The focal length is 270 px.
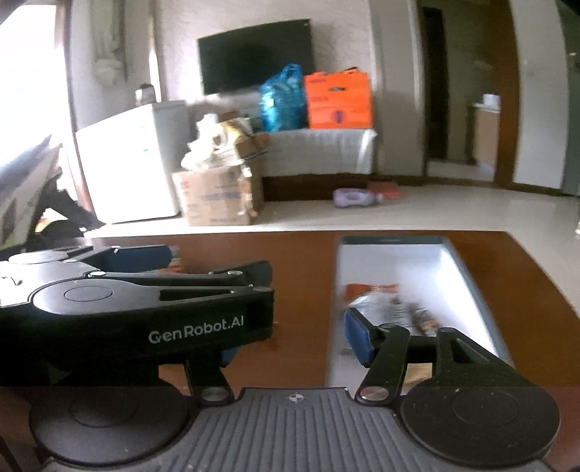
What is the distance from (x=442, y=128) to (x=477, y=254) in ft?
10.362

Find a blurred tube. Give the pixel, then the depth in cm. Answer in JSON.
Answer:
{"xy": [424, 321], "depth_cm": 27.5}

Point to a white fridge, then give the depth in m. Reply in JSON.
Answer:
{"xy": [133, 163], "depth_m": 1.657}

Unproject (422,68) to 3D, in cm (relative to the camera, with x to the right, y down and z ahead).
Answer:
(97.7, -137.5, 158.0)

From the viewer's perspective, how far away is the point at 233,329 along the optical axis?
0.098m

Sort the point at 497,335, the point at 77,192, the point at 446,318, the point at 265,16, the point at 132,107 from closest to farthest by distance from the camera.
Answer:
1. the point at 497,335
2. the point at 446,318
3. the point at 265,16
4. the point at 77,192
5. the point at 132,107

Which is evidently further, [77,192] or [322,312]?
[77,192]

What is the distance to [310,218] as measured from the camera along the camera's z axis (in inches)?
64.01

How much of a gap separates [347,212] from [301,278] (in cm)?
133.4

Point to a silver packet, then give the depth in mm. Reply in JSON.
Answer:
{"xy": [384, 309], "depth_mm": 271}

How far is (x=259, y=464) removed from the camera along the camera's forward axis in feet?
0.132

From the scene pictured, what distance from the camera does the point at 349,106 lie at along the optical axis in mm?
1528

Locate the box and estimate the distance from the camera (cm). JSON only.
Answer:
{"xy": [392, 239], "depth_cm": 39.3}

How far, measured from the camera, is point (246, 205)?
154.0 cm

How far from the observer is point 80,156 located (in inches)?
64.19

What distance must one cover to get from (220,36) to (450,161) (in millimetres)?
2778

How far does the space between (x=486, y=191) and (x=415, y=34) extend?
4.700ft

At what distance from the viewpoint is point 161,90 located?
76.08 inches

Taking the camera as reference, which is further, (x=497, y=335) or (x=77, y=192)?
(x=77, y=192)

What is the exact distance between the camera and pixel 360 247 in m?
0.404

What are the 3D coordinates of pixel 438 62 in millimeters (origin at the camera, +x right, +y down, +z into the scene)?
(1710, -2208, 2342)
